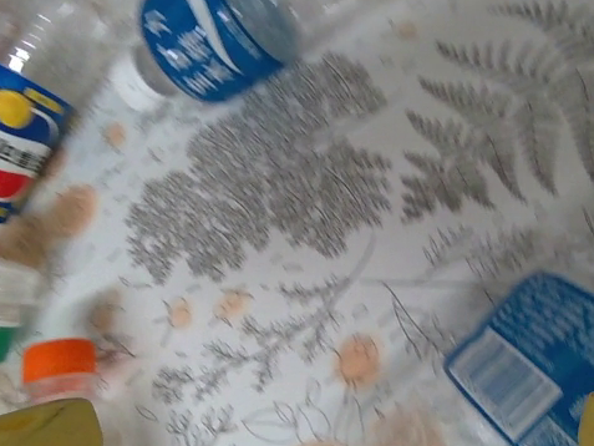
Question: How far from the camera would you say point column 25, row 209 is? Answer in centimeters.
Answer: about 30.2 centimeters

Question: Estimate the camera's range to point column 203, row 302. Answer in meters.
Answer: about 0.243 meters

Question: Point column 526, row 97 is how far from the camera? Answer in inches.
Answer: about 8.3 inches

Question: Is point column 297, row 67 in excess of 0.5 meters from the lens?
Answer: nope

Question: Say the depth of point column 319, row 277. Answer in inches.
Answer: about 8.8 inches

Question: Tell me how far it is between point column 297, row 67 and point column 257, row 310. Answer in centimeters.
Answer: about 12.8 centimeters

